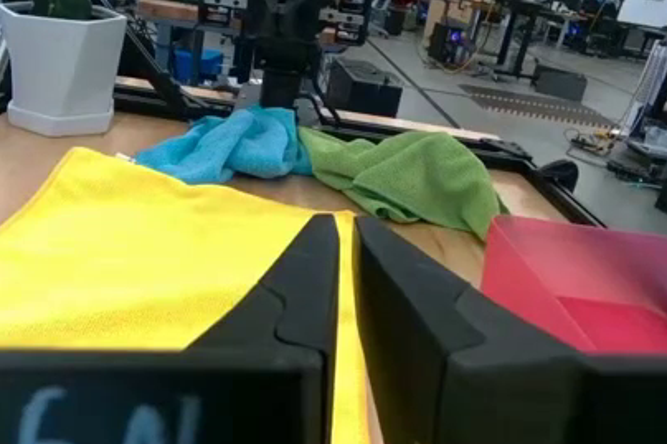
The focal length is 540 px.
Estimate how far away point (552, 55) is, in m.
5.458
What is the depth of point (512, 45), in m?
5.414
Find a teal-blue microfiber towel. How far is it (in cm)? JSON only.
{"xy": [246, 142], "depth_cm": 62.2}
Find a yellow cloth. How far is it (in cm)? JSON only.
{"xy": [132, 251], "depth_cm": 43.3}
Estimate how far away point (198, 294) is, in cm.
39.0
